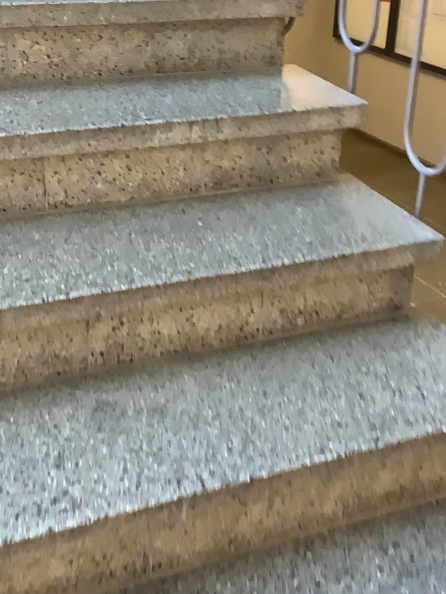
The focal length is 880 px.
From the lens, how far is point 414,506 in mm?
1409

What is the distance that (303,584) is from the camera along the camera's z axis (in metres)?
1.29

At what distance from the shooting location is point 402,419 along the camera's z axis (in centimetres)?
136

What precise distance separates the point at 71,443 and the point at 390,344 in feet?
1.98

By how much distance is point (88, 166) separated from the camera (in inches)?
62.6

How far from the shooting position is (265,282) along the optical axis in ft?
4.83

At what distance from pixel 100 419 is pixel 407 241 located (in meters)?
0.63

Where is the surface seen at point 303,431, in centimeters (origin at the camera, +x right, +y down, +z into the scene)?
(12, 20, 132)

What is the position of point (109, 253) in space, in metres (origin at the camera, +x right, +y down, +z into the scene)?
(-0.19, -0.07, 1.47)

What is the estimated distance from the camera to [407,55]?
1602 millimetres

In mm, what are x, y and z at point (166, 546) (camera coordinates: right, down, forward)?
(-79, 348, 1262)

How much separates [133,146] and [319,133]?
15.3 inches

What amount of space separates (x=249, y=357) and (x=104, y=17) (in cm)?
78

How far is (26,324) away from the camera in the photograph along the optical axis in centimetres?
134

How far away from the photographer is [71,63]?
5.86 feet

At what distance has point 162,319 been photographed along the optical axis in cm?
142
